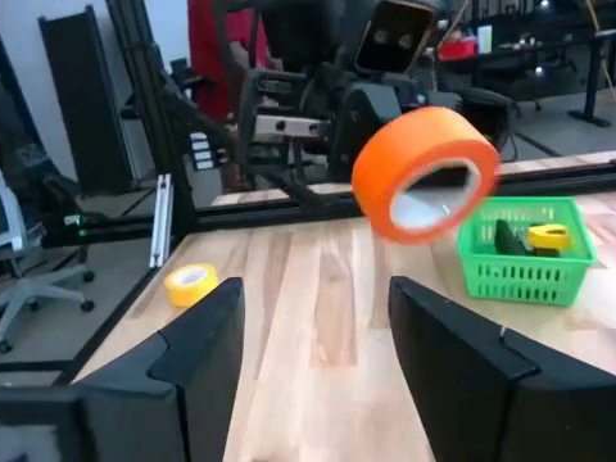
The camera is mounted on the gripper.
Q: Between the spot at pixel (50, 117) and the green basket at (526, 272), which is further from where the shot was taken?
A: For the green basket at (526, 272) versus the spot at pixel (50, 117), the deeper object is the spot at pixel (50, 117).
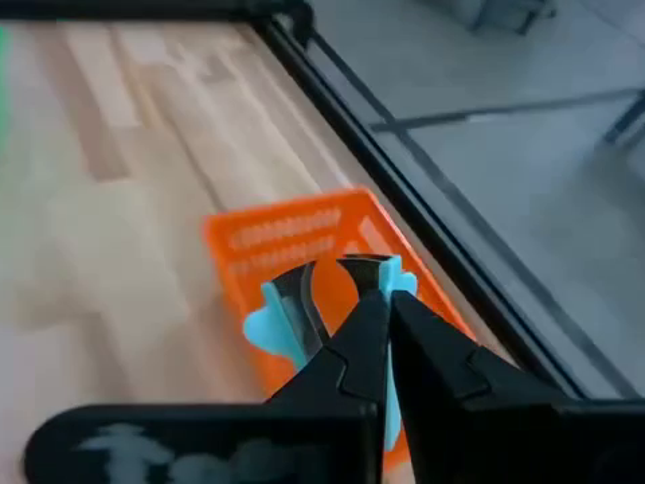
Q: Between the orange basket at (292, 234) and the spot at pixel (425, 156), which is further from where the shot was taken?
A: For the spot at pixel (425, 156) versus the orange basket at (292, 234), the deeper object is the spot at pixel (425, 156).
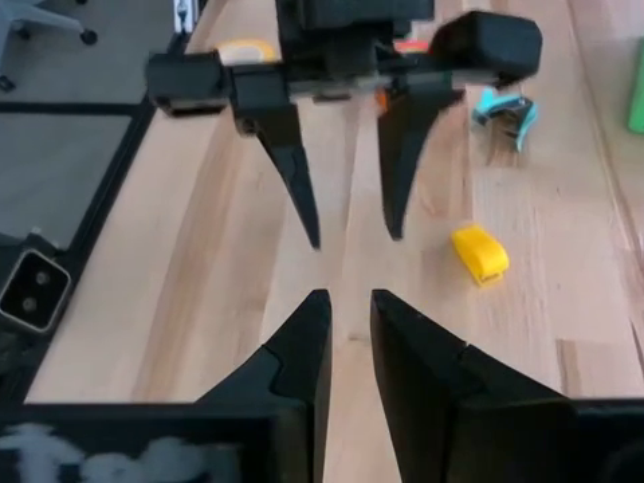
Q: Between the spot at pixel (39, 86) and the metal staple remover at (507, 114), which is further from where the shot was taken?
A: For the metal staple remover at (507, 114) versus the spot at pixel (39, 86), the deeper object is the spot at pixel (39, 86).
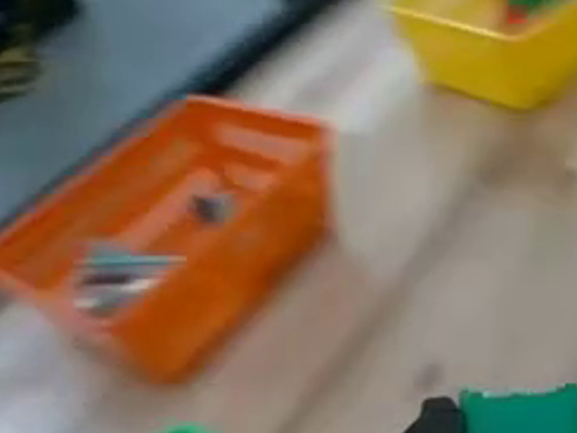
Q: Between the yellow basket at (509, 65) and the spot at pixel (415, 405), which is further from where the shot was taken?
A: For the spot at pixel (415, 405) versus the yellow basket at (509, 65), the deeper object is the yellow basket at (509, 65).
